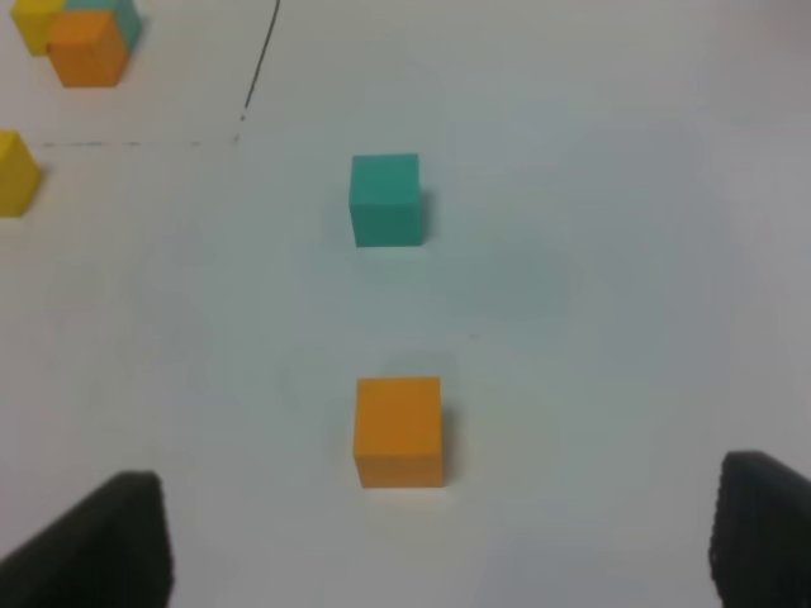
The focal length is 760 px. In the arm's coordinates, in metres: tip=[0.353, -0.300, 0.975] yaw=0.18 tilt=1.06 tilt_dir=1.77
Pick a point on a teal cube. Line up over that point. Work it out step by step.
Teal cube: pixel (387, 199)
Where the gripper would land: below the picture
Error right in the picture ~ -0.020 m
Error up in the picture ~ 0.274 m
Picture right, in the arm's axes = (cos(yaw), sin(yaw)) = (cos(0.18), sin(0.18)) = (0.984, 0.179)
Picture up, in the arm's axes = (-sin(yaw), cos(yaw)) = (-0.179, 0.984)
Move = error right * picture right + error up * picture up = -0.020 * (0.984, 0.179) + 0.274 * (-0.179, 0.984) = (-0.069, 0.266) m
Goal = tip + move = (0.353, -0.300) + (-0.069, 0.266) = (0.284, -0.034) m
Distance to move = sqrt((-0.069)**2 + 0.266**2) = 0.275 m
Lined up to begin with (within 0.02 m)? 0.275 >= 0.02, so no
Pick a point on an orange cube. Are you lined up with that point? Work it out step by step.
Orange cube: pixel (399, 430)
Where the gripper would land: below the picture
Error right in the picture ~ -0.014 m
Error up in the picture ~ 0.123 m
Picture right, in the arm's axes = (cos(yaw), sin(yaw)) = (cos(0.18), sin(0.18)) = (0.984, 0.179)
Picture up, in the arm's axes = (-sin(yaw), cos(yaw)) = (-0.179, 0.984)
Move = error right * picture right + error up * picture up = -0.014 * (0.984, 0.179) + 0.123 * (-0.179, 0.984) = (-0.036, 0.119) m
Goal = tip + move = (0.353, -0.300) + (-0.036, 0.119) = (0.317, -0.181) m
Distance to move = sqrt((-0.036)**2 + 0.119**2) = 0.124 m
Lined up (within 0.02 m)? 0.124 >= 0.02, so no
